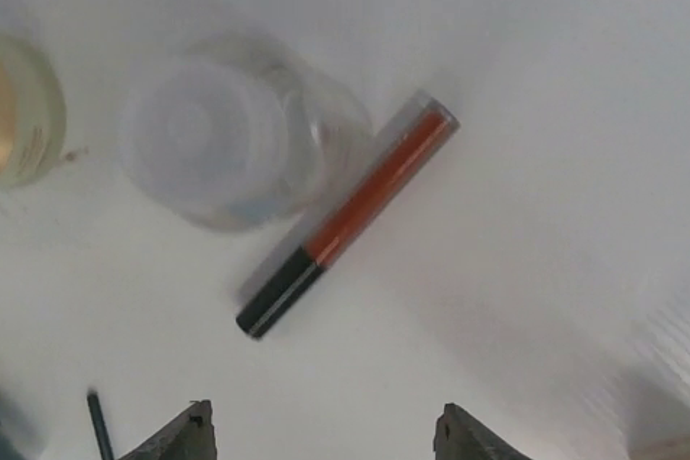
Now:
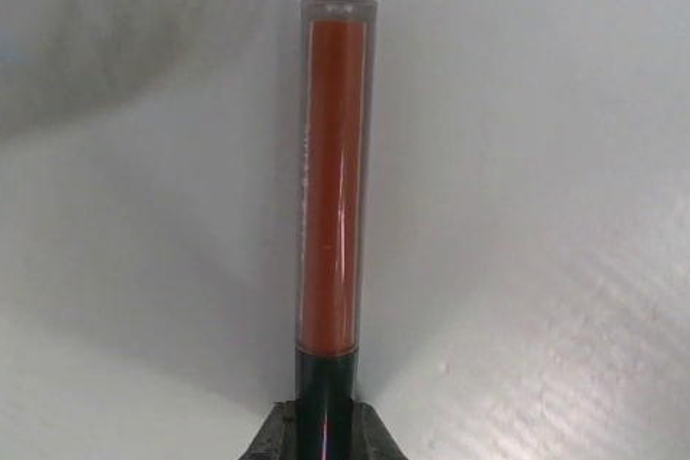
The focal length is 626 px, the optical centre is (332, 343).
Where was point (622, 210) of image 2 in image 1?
[463, 239]
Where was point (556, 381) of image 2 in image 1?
[425, 343]
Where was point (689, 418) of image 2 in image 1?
[506, 378]
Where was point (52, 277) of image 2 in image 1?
[133, 243]
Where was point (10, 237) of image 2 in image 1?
[113, 216]
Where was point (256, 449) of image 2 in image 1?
on the gripper
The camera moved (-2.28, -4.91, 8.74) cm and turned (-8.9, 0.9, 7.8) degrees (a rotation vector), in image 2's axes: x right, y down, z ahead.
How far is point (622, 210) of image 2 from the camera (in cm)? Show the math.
Match in image 1: (463, 239)
Lens distortion: small
Corrected for the turn = (463, 239) rotated by (8.9, -0.9, -7.8) degrees = (435, 119)
Parallax in x = 435 - 622 = -187 px
Pixels from centre = 435 - 332 = 103 px
Depth = (focal length · move right - pixels from centre · move ahead) / parallax = (626 · (-2.28) - 103 · 8.74) / (-187) = (-1427.28 - 900.22) / (-187) = -2327.5 / (-187) = 12.4 cm
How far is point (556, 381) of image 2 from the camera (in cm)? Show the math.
Match in image 1: (425, 343)
Lens distortion: small
Corrected for the turn = (425, 343) rotated by (8.9, -0.9, -7.8) degrees = (409, 233)
Parallax in y = 233 - 381 = -148 px
Pixels from centre = 233 - 343 = -110 px
Depth = (focal length · move down - pixels from centre · move ahead) / parallax = (626 · (-4.91) - (-110) · 8.74) / (-148) = (-3073.66 - (-961.4)) / (-148) = -2112.26 / (-148) = 14.3 cm
